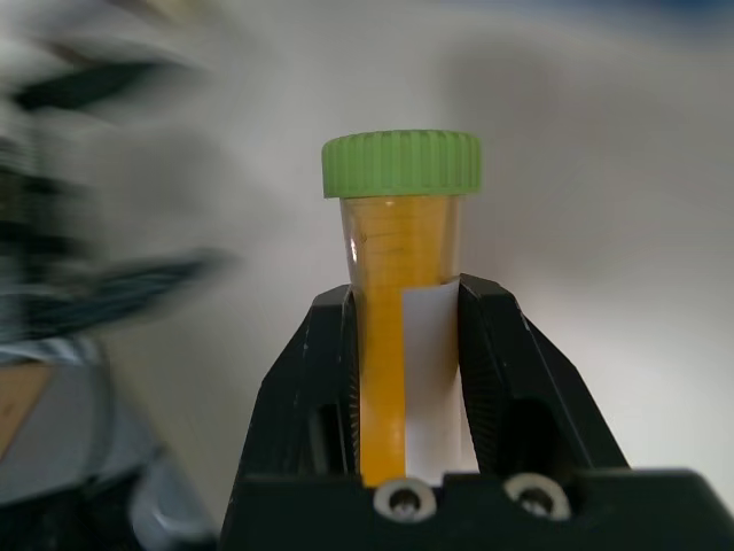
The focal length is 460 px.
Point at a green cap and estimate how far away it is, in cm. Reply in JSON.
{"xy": [396, 161], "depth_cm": 7.9}
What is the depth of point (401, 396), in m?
0.092
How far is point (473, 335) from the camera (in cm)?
8.2
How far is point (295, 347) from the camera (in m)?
0.075
